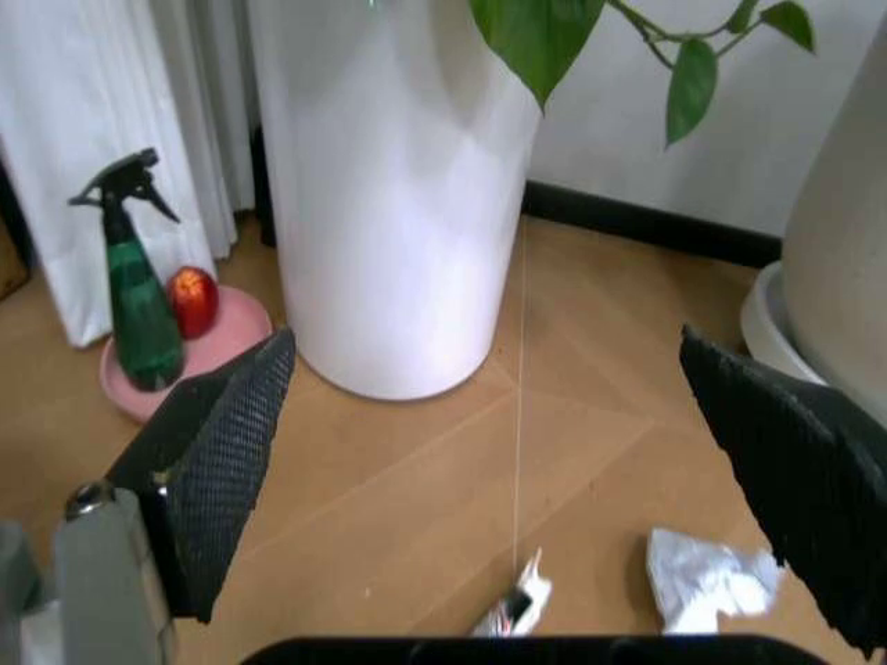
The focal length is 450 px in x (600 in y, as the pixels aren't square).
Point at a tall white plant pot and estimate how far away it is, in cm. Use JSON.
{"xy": [398, 123], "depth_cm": 45.3}
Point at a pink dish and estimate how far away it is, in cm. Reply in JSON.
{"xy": [241, 324], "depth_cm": 67.9}
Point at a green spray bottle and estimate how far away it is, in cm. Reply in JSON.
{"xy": [146, 329], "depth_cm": 57.1}
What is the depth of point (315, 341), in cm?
62.8
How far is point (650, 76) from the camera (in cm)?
87.1
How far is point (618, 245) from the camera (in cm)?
100.8
